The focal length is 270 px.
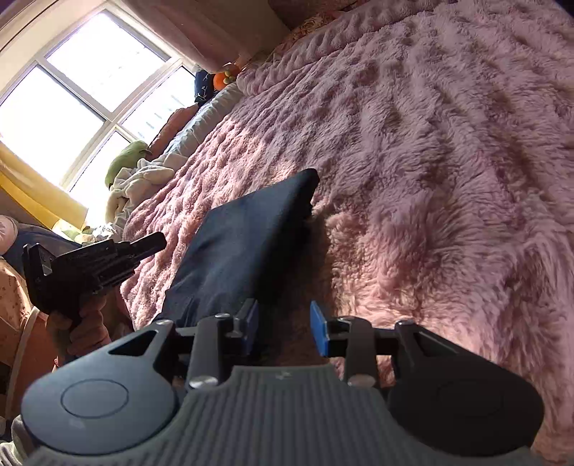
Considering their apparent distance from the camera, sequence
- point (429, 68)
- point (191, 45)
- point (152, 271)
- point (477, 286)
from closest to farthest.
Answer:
point (477, 286) → point (429, 68) → point (152, 271) → point (191, 45)

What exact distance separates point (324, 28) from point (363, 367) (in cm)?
149.4

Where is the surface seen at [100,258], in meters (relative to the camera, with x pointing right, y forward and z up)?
(-0.184, 0.224, -0.019)

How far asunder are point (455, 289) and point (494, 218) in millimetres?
51

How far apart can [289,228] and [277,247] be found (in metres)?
0.020

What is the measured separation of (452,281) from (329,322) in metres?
0.083

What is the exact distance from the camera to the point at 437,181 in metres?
0.171

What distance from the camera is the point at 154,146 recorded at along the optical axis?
1.514 metres

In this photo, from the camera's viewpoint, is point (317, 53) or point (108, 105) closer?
point (317, 53)

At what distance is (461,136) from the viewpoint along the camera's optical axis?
0.569 feet

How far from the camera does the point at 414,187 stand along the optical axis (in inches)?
7.32

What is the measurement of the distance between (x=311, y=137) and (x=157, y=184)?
1.017 m

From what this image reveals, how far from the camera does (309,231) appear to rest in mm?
249

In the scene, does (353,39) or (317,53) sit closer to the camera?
(353,39)

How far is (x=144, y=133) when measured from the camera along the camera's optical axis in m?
1.829

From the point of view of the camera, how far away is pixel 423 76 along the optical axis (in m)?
0.258

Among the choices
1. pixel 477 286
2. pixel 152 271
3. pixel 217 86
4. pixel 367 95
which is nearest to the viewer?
pixel 477 286

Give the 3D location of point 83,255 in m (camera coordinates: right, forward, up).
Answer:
(-0.197, 0.209, -0.015)

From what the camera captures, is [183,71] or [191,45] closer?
[191,45]

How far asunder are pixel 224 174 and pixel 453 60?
50.2 centimetres

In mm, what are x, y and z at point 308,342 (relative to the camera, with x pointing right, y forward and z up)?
(17, 181, -72)

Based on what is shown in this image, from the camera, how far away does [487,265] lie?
4.46 inches

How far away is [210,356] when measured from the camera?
68 millimetres
